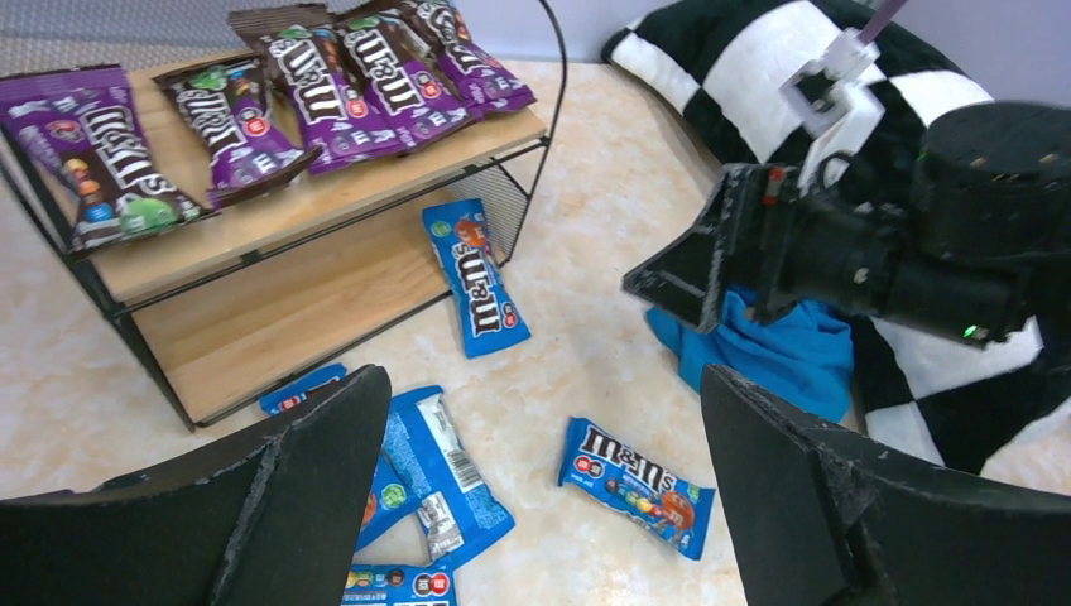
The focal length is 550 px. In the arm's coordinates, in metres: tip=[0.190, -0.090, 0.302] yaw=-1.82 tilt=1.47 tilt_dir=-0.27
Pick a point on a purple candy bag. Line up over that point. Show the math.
Purple candy bag: at (288, 34)
Spot straight below the gripper: (439, 554)
Error right in the image ~ -0.143 m
Error up in the image ~ 0.264 m
Image right, in the arm's axes = (cos(yaw), sin(yaw)) = (cos(-1.82), sin(-1.82)) = (-0.247, -0.969)
Image up, in the arm's axes = (-sin(yaw), cos(yaw)) = (0.969, -0.247)
Move = error right * image right + error up * image up = -0.143 * (-0.247, -0.969) + 0.264 * (0.969, -0.247) = (0.291, 0.073) m
New position = tip + move = (0.190, -0.090) + (0.291, 0.073) = (0.481, -0.017) m
Distance to move = sqrt(0.291**2 + 0.073**2) = 0.300 m
Lined up to begin with (within 0.02 m)? 0.300 >= 0.02, so no
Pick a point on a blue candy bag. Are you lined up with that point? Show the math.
Blue candy bag: at (619, 476)
Spot straight below the gripper: (439, 554)
Error right in the image ~ 0.133 m
Error up in the image ~ 0.062 m
Image right, in the arm's axes = (cos(yaw), sin(yaw)) = (cos(-1.82), sin(-1.82)) = (-0.247, -0.969)
Image up, in the arm's axes = (-sin(yaw), cos(yaw)) = (0.969, -0.247)
Move = error right * image right + error up * image up = 0.133 * (-0.247, -0.969) + 0.062 * (0.969, -0.247) = (0.027, -0.144) m
New position = tip + move = (0.190, -0.090) + (0.027, -0.144) = (0.217, -0.234) m
Distance to move = sqrt(0.027**2 + (-0.144)**2) = 0.147 m
Lined up (within 0.02 m)? 0.147 >= 0.02, so no
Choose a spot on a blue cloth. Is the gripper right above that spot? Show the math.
Blue cloth: at (789, 354)
Spot straight below the gripper: (439, 554)
Error right in the image ~ 0.296 m
Error up in the image ~ 0.176 m
Image right, in the arm's axes = (cos(yaw), sin(yaw)) = (cos(-1.82), sin(-1.82)) = (-0.247, -0.969)
Image up, in the arm's axes = (-sin(yaw), cos(yaw)) = (0.969, -0.247)
Move = error right * image right + error up * image up = 0.296 * (-0.247, -0.969) + 0.176 * (0.969, -0.247) = (0.097, -0.330) m
New position = tip + move = (0.190, -0.090) + (0.097, -0.330) = (0.287, -0.420) m
Distance to move = sqrt(0.097**2 + (-0.330)**2) = 0.344 m
Lined up (within 0.02 m)? 0.344 >= 0.02, so no
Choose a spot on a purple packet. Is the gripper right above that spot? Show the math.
Purple packet: at (68, 114)
Spot straight below the gripper: (439, 554)
Error right in the image ~ -0.226 m
Error up in the image ~ 0.166 m
Image right, in the arm's axes = (cos(yaw), sin(yaw)) = (cos(-1.82), sin(-1.82)) = (-0.247, -0.969)
Image up, in the arm's axes = (-sin(yaw), cos(yaw)) = (0.969, -0.247)
Move = error right * image right + error up * image up = -0.226 * (-0.247, -0.969) + 0.166 * (0.969, -0.247) = (0.217, 0.178) m
New position = tip + move = (0.190, -0.090) + (0.217, 0.178) = (0.407, 0.088) m
Distance to move = sqrt(0.217**2 + 0.178**2) = 0.281 m
Lined up (within 0.02 m)? 0.281 >= 0.02, so no
